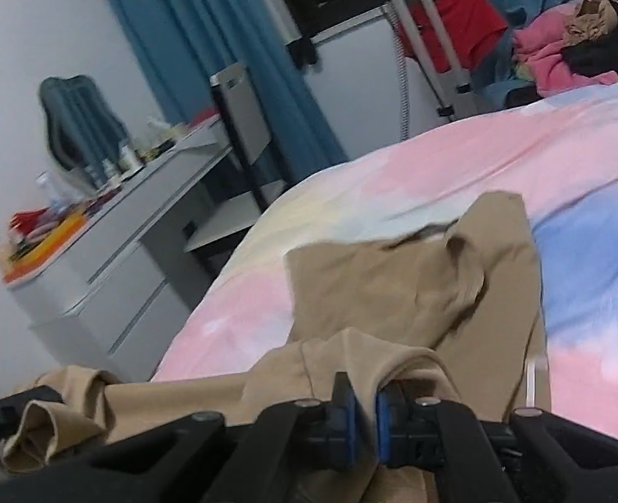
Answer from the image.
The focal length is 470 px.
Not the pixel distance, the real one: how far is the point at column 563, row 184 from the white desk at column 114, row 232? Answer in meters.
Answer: 1.30 m.
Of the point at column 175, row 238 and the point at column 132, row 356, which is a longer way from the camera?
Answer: The point at column 175, row 238.
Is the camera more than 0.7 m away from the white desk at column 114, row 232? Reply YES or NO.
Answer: YES.
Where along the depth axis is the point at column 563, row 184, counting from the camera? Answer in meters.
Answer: 0.50 m.
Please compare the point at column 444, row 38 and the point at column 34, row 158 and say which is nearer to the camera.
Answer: The point at column 444, row 38.
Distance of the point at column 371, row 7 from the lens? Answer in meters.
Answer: 1.74 m.
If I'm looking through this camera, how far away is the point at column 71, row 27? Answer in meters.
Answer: 1.72 m.
